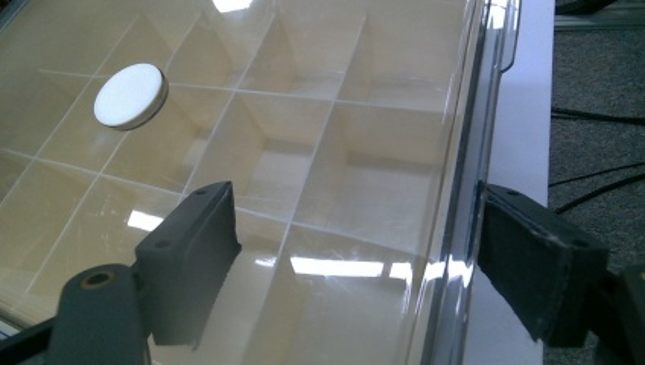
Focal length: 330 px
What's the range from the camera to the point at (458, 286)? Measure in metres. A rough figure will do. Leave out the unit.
0.08

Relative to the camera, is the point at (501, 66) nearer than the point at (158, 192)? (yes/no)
yes

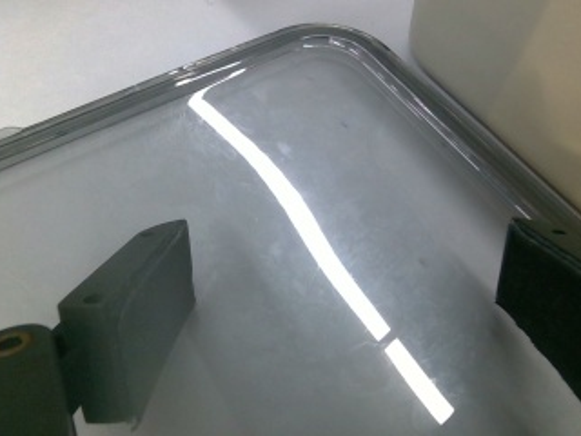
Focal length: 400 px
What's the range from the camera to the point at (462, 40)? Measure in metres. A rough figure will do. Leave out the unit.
0.12

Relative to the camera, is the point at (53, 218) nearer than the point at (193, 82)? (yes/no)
yes

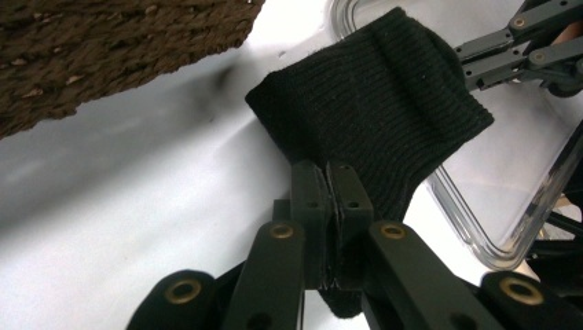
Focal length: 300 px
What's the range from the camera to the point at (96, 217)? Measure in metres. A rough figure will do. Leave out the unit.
0.11

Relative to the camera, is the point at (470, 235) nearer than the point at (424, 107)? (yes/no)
no

